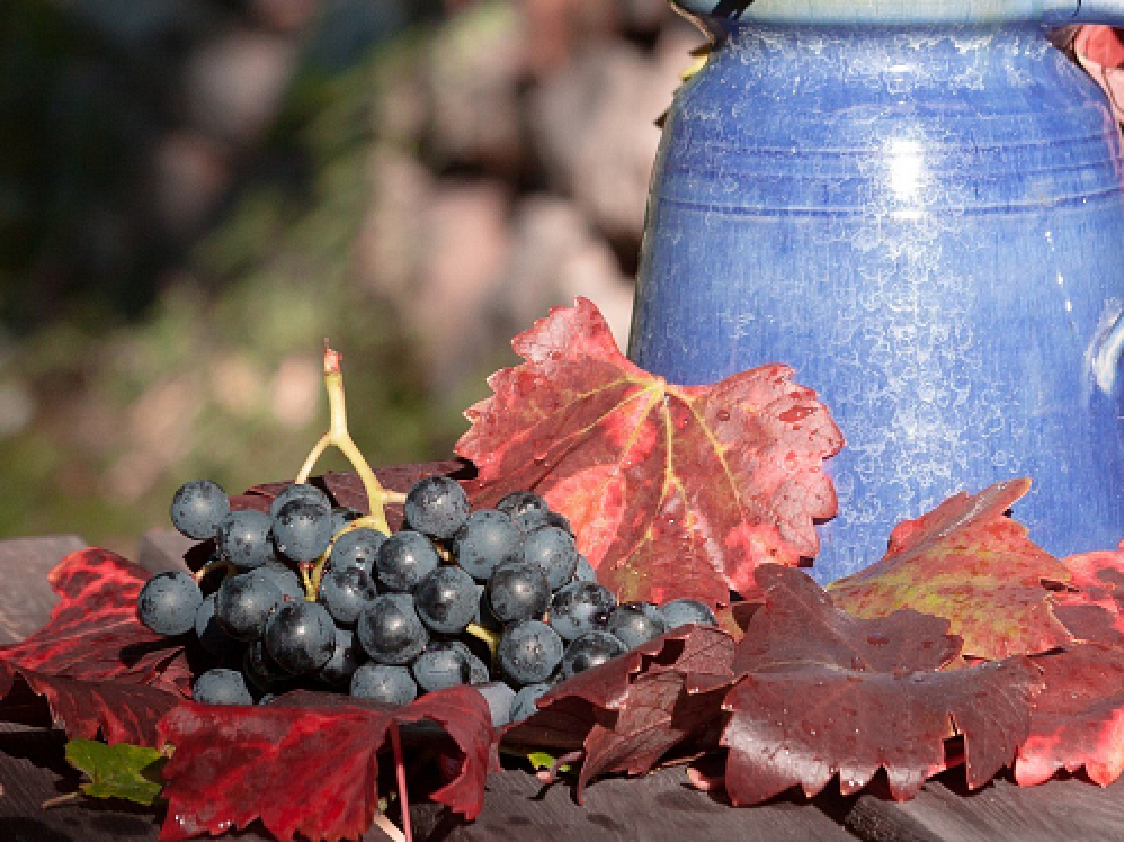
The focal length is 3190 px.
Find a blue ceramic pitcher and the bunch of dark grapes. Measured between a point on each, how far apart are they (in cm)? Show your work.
Blue ceramic pitcher: pixel (933, 239), depth ≈ 87.4 cm
Bunch of dark grapes: pixel (395, 599), depth ≈ 79.7 cm
Offset in the image plane ≈ 17.0 cm
Depth offset = 87.4 - 79.7 = 7.7 cm
Straight-line distance = √(offset in the image plane² + depth offset²) = √(17.0² + 7.7²) = 18.7 cm
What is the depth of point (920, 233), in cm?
87.4
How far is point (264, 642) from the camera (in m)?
0.800
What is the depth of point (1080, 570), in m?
0.877
